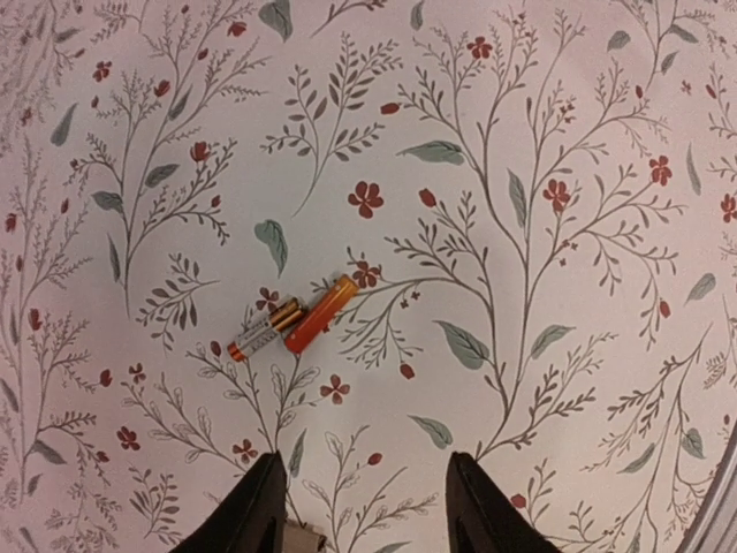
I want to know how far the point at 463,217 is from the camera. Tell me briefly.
The z-distance from the camera to the point at 463,217 is 182 mm.
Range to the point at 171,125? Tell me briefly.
From the lens, the point at 171,125 is about 192 mm away.
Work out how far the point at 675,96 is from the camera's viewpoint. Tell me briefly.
In this image, the depth of the point at 675,96 is roughly 173 mm.
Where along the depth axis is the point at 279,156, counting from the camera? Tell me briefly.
The estimated depth of the point at 279,156 from the camera is 188 mm.
